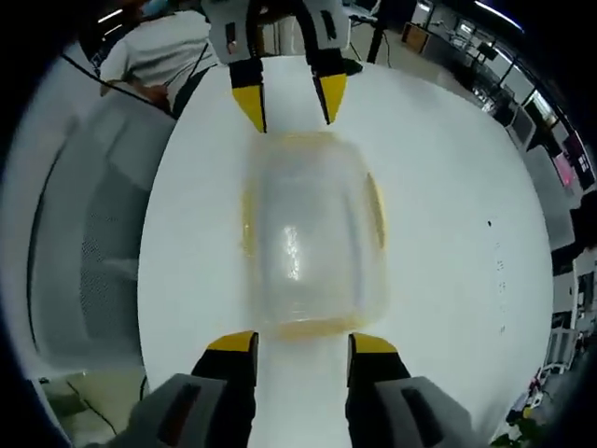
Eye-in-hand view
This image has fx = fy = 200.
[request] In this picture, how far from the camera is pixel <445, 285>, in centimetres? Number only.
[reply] 21.2
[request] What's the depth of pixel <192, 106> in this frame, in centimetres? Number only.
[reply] 29.2
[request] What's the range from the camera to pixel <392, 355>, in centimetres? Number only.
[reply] 7.3
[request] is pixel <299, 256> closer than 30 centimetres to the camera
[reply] yes
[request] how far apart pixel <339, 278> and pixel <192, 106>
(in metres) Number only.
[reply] 0.417
